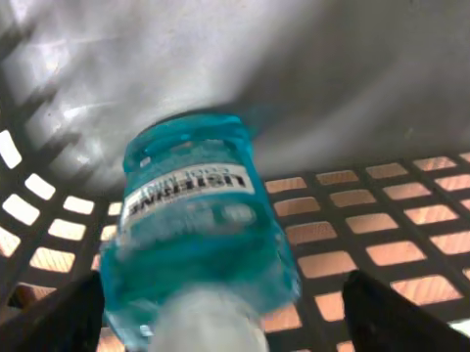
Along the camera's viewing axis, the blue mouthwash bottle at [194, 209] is 11 cm out.
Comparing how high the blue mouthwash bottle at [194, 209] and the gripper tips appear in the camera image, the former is higher.
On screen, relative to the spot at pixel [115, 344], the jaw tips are higher.
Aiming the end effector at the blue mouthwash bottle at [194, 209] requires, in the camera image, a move up.
